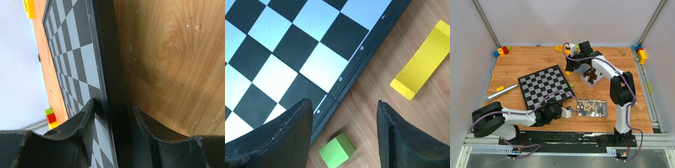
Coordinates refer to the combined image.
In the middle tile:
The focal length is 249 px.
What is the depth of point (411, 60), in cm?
24.3
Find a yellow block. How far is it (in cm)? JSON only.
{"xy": [427, 60], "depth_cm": 23.9}
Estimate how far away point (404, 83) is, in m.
0.232
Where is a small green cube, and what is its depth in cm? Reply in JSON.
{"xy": [336, 151], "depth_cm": 25.0}
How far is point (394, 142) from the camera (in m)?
0.087
